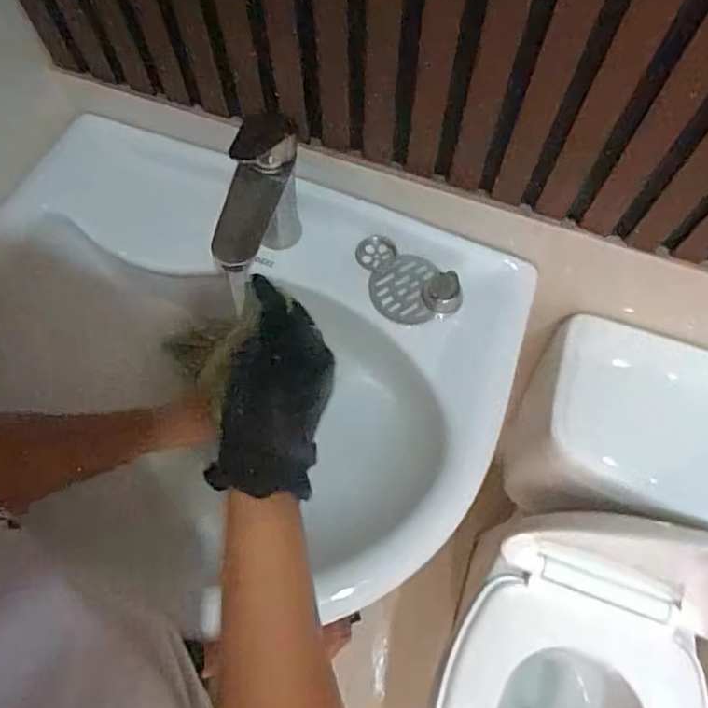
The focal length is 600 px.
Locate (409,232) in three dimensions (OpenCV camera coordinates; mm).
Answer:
(54, -118, 566)

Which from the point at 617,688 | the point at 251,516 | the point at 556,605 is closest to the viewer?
the point at 251,516

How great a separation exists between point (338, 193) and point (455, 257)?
0.423ft

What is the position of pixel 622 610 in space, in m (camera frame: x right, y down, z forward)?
(0.359, 0.339, 0.814)

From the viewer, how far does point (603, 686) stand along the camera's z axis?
951mm

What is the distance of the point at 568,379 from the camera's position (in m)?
0.60

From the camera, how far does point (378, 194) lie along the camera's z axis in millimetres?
549

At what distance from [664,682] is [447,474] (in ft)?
1.74

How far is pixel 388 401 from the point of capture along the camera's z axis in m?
0.63

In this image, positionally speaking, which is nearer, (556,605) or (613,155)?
(613,155)

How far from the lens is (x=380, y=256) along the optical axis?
0.57 m

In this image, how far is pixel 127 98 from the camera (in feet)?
1.80

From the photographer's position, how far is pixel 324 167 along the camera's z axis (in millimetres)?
546

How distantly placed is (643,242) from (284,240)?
32.9 cm

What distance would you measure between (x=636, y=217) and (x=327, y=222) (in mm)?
282

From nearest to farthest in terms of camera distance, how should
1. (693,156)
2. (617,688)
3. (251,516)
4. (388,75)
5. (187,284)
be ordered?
(251,516), (693,156), (388,75), (187,284), (617,688)

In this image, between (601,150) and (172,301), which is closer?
(601,150)

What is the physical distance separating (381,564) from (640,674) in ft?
1.73

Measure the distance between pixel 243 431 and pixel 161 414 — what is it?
0.756ft

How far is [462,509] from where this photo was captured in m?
0.50

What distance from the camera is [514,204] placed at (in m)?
0.50

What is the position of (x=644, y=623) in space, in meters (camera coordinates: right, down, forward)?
(0.384, 0.353, 0.806)

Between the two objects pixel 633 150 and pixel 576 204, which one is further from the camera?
pixel 576 204
